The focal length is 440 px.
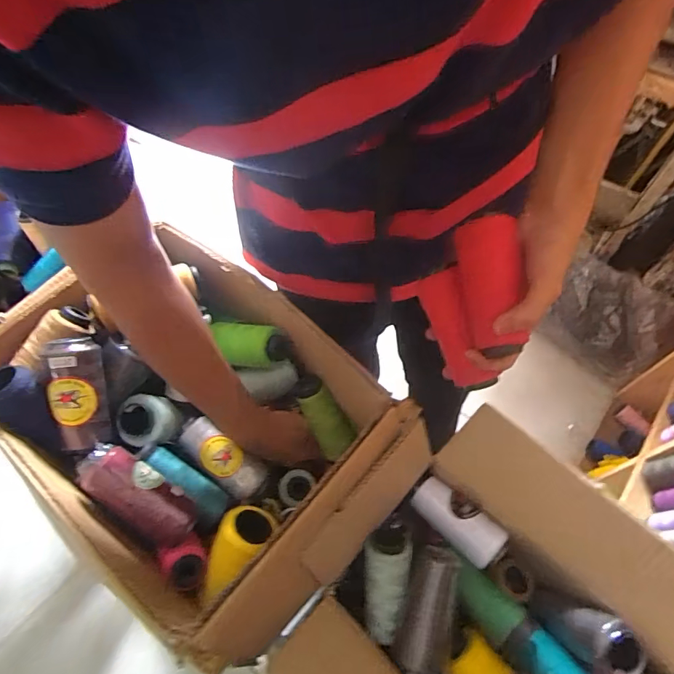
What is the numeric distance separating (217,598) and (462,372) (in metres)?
0.274

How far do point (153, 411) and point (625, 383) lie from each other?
126.0 cm

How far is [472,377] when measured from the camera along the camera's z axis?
1.267ft

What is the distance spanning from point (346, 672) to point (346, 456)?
0.194 metres

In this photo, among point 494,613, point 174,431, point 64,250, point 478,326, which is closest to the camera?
point 64,250

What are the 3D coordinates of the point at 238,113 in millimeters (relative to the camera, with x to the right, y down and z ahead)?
(-54, -122, 243)

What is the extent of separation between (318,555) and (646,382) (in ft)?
3.872

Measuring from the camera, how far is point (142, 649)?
910mm

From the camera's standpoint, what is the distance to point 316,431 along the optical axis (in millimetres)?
539

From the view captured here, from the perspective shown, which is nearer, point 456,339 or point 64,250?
point 64,250

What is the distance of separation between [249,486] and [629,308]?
1279 millimetres

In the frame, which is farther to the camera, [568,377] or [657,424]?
[568,377]

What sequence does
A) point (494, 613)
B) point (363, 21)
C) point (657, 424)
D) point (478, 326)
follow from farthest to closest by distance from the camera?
1. point (657, 424)
2. point (494, 613)
3. point (478, 326)
4. point (363, 21)

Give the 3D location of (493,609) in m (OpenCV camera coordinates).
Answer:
(0.154, 0.269, 0.419)

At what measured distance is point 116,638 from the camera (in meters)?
0.919

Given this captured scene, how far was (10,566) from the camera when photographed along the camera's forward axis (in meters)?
0.893

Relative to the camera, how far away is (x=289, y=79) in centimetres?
23.1

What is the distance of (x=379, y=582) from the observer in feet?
1.442

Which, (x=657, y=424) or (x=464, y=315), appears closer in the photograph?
(x=464, y=315)

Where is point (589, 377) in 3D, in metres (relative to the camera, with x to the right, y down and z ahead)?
(0.728, 0.120, 1.262)

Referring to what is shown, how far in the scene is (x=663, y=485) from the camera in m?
0.749

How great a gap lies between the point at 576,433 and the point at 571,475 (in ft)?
2.887

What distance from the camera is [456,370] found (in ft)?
1.286
